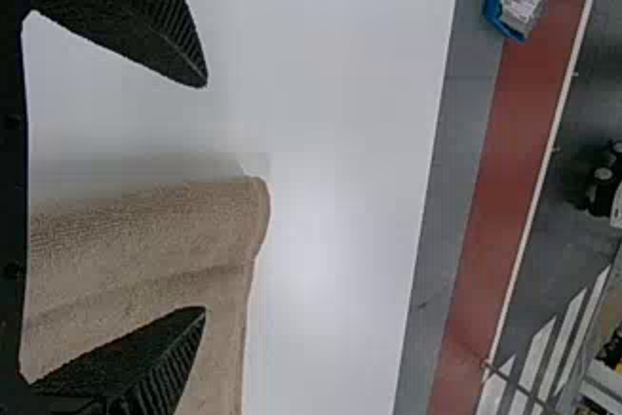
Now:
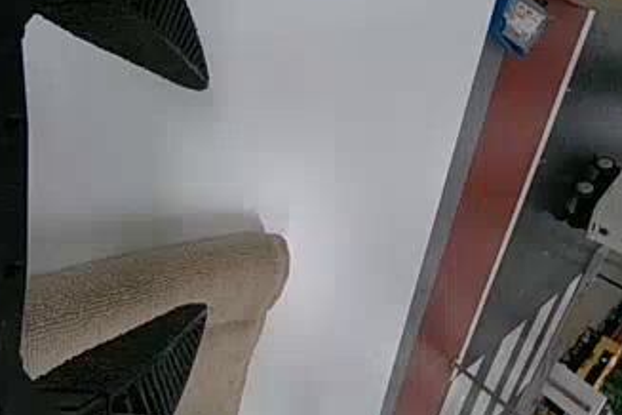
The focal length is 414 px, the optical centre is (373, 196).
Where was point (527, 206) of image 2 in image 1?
[545, 197]
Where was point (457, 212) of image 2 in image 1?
[472, 205]
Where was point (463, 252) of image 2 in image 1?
[482, 247]
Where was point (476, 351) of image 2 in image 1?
[506, 350]
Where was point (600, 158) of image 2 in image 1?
[616, 143]
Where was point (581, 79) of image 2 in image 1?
[587, 62]
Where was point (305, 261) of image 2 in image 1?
[292, 206]
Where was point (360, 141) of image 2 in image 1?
[337, 77]
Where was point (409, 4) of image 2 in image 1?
out of view
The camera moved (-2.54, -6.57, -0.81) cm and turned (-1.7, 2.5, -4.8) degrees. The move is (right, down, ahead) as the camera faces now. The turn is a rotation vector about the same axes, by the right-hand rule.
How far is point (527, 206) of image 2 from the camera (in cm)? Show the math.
Match in image 1: (545, 197)
Lens distortion: small
Corrected for the turn = (545, 197) rotated by (1.7, -2.5, 4.8) degrees = (524, 198)
Shift in y = 198 − 206 = -8 px, too small to triangulate
Depth by eye ≈ 312.5 cm
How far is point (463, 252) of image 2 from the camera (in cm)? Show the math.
Match in image 1: (482, 247)
Lens distortion: small
Corrected for the turn = (482, 247) rotated by (1.7, -2.5, 4.8) degrees = (459, 242)
Shift in y = 242 − 252 = -10 px
Pixels from centre = 242 − 196 = 46 px
Depth = (focal length × move down − pixels from centre × move ahead) / shift = (414 × (-6.57) − 46 × (-0.81)) / (-10) = (-2719.98 − (-37.26)) / (-10) = -2682.72 / (-10) = 268.3 cm
